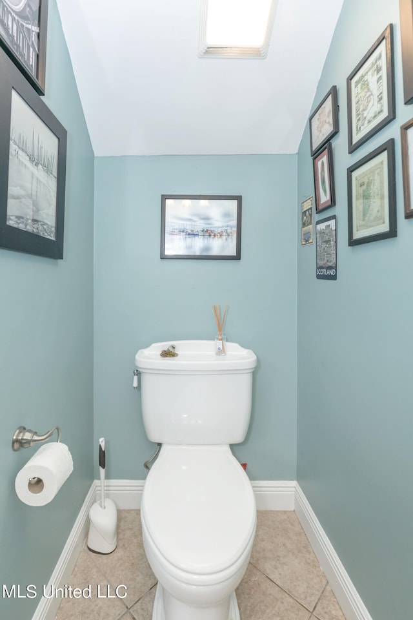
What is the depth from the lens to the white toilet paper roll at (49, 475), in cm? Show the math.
Opposite edges: (66, 445), (22, 503)
True span parallel to the image plane ≈ 19.1 cm
Span in the image = √((66 − 22)² + (503 − 445)²) = 73 px
Focal length ≈ 320 px
Depth = focal length × true span ÷ span in the image = 320 × 19.1 ÷ 73 = 83.7 cm
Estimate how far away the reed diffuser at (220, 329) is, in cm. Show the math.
Opposite edges: (218, 304), (218, 355)
True span parallel to the image plane ≈ 24.9 cm
Span in the image = 355 − 304 = 51 px
Depth = focal length × true span ÷ span in the image = 320 × 24.9 ÷ 51 = 156.2 cm
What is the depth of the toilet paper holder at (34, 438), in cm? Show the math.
Opposite edges: (11, 441), (60, 429)
True span parallel to the image plane ≈ 14.0 cm
Span in the image = √((60 − 11)² + (441 − 429)²) = 50 px
Depth = focal length × true span ÷ span in the image = 320 × 14.0 ÷ 50 = 89.6 cm
